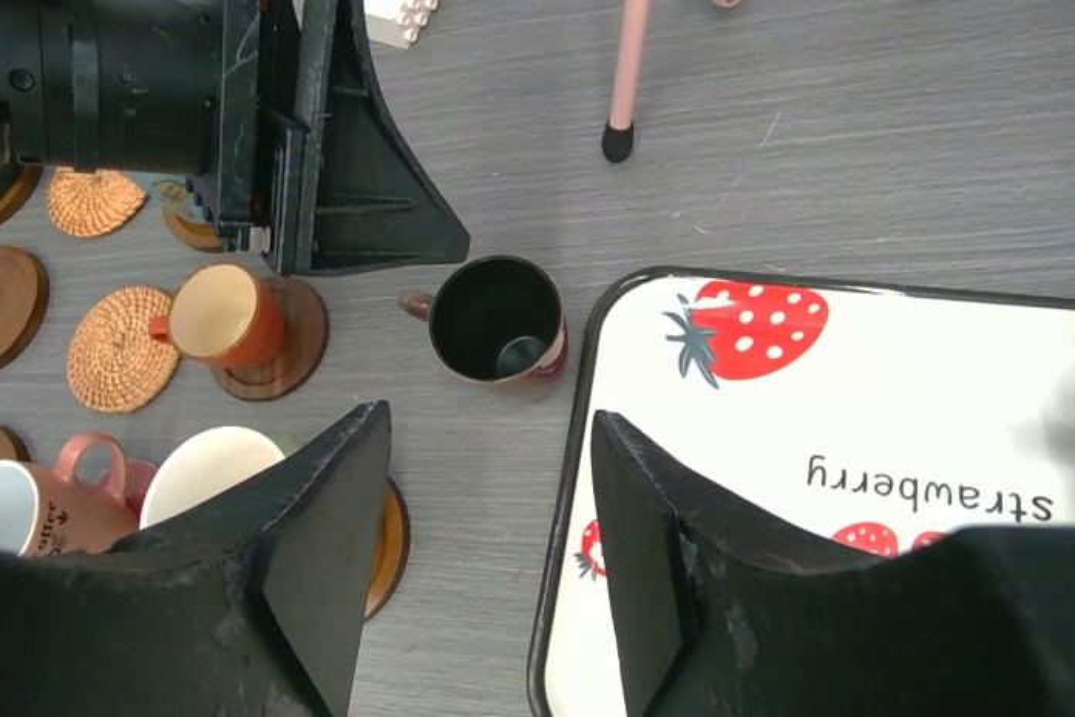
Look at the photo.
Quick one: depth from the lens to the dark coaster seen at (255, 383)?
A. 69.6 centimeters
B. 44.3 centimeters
B
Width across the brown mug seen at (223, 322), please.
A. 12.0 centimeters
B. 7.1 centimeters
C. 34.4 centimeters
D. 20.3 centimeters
B
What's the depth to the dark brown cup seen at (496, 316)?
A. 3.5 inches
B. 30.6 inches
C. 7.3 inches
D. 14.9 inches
D
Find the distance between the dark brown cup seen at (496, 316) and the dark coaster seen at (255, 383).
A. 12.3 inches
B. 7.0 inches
B
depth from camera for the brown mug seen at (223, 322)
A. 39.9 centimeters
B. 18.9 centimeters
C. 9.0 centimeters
A
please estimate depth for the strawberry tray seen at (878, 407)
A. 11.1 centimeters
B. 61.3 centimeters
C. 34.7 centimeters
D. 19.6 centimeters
C
